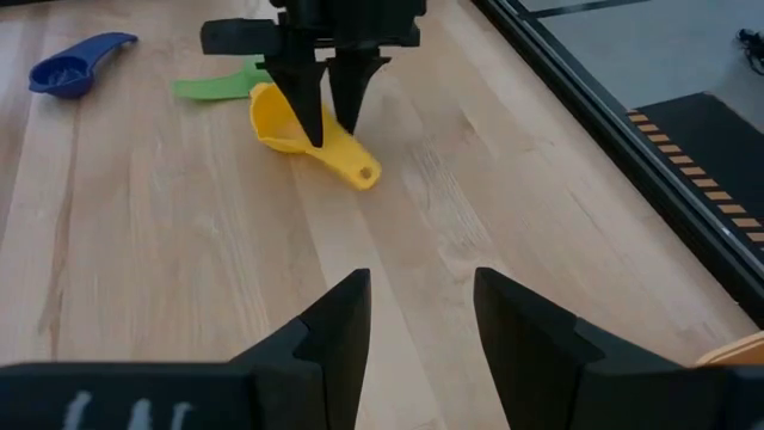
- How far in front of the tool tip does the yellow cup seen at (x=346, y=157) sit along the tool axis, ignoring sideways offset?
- About 23.2 centimetres.
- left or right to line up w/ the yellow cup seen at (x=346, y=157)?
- Left.
